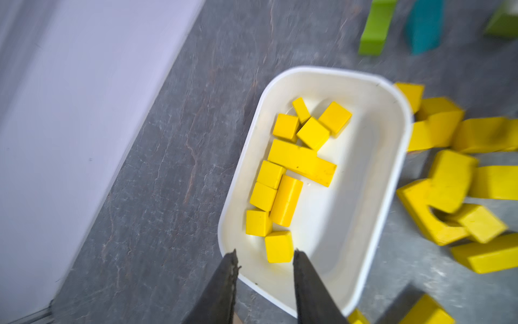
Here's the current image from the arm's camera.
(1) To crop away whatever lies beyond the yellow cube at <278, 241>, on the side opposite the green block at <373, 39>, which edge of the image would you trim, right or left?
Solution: Left
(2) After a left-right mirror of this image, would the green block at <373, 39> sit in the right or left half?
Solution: Left
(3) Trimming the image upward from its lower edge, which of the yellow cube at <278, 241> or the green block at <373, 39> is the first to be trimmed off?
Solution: The yellow cube
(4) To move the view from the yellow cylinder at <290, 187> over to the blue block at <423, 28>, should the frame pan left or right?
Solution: Right
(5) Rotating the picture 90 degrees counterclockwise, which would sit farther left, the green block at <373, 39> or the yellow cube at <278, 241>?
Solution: The green block
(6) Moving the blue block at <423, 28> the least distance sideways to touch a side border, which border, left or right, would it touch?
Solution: Right
